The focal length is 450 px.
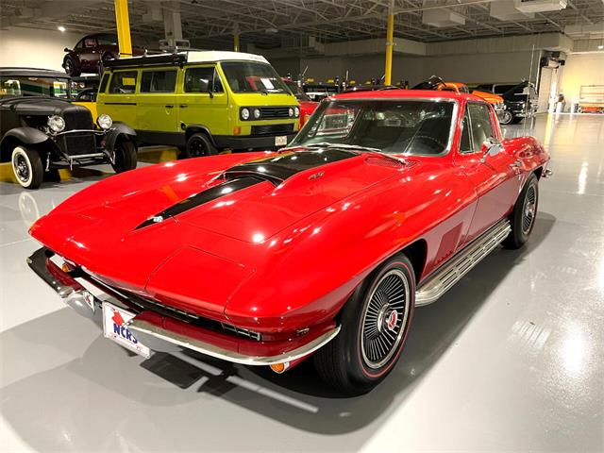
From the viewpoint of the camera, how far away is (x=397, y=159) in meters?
2.73

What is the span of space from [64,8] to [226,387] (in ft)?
65.3

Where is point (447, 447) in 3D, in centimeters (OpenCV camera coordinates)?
(56, 84, 170)

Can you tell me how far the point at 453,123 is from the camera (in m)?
2.95

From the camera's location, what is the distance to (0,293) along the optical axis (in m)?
2.92

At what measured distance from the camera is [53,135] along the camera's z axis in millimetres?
6133

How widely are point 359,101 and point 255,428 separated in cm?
238

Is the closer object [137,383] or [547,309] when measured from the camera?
[137,383]

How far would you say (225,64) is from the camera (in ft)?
23.8

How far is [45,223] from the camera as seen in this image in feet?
7.41

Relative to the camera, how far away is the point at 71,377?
6.84ft

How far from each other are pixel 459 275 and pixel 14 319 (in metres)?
2.59

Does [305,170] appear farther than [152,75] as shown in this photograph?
No

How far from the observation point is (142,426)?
5.86 feet

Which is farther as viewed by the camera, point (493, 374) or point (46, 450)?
point (493, 374)

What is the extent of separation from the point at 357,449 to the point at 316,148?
1959 mm

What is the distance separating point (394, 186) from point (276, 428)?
126cm

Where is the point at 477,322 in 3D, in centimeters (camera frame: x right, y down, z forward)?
(104, 57, 263)

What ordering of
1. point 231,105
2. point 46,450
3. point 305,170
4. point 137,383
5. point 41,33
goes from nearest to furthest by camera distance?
1. point 46,450
2. point 137,383
3. point 305,170
4. point 231,105
5. point 41,33

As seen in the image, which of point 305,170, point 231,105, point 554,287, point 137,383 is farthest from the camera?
point 231,105

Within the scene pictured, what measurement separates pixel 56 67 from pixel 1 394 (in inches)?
1102

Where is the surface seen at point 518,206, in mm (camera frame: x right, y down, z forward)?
(1797, -168, 3695)

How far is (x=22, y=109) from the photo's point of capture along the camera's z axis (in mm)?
6473
